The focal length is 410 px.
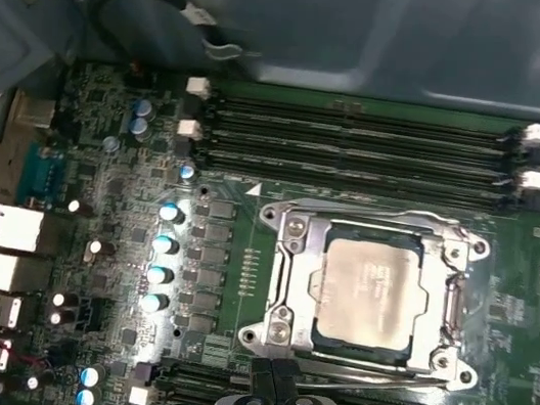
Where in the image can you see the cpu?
[369, 293]

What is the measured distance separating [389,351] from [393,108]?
0.363 ft

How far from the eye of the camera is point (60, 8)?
0.151 metres

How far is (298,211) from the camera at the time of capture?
187 millimetres

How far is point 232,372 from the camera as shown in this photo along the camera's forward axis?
17.3 centimetres

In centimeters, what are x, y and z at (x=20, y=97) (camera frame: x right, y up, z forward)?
(-10.9, 4.6, 17.3)

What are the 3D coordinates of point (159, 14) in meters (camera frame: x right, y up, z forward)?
(-0.044, 0.074, 0.161)

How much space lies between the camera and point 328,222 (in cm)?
18.3

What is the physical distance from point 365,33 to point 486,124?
78 mm

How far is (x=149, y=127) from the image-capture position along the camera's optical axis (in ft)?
0.645

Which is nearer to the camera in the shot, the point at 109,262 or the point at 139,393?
the point at 139,393

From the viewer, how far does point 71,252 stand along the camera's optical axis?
0.186m

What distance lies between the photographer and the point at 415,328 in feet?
0.564

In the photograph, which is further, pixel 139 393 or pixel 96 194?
pixel 96 194

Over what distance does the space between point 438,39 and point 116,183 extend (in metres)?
0.149

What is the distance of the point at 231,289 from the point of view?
182mm

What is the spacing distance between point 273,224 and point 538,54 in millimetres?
119

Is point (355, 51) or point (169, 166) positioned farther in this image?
point (169, 166)

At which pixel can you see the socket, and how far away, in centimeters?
[295, 239], 18.3 centimeters
